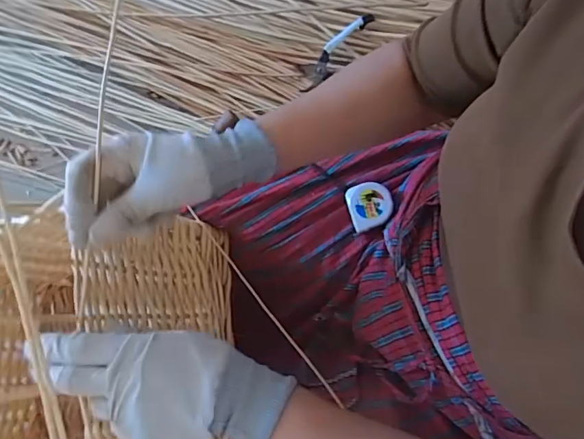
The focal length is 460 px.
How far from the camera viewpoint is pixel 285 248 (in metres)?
0.562

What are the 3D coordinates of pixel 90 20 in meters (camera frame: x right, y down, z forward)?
(-0.444, -0.438, 1.017)

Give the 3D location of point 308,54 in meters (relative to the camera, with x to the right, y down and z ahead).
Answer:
(0.033, -0.341, 0.957)

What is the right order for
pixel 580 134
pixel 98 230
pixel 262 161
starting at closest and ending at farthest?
1. pixel 580 134
2. pixel 98 230
3. pixel 262 161

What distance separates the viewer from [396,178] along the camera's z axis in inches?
21.62

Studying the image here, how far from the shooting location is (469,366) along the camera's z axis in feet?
1.338

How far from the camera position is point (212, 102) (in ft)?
3.202

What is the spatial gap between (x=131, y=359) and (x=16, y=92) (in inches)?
35.71

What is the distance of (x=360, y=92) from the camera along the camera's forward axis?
44.6 centimetres

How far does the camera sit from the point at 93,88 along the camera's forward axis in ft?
3.283

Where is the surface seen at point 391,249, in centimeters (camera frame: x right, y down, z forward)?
(10.5, 3.1, 48.4)

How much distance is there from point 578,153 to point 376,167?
0.321 m

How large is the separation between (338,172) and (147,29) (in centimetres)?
67.7

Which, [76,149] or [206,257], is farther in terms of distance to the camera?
[76,149]

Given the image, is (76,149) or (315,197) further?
(76,149)

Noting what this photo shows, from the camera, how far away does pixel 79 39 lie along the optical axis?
39.60 inches

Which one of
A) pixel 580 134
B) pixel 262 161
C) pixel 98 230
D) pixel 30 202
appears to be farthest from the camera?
pixel 30 202

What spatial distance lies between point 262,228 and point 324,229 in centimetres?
7.4

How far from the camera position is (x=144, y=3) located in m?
1.007

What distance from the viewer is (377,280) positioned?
512mm

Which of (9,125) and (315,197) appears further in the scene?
(9,125)

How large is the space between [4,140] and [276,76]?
0.600 meters

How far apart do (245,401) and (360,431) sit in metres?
0.097
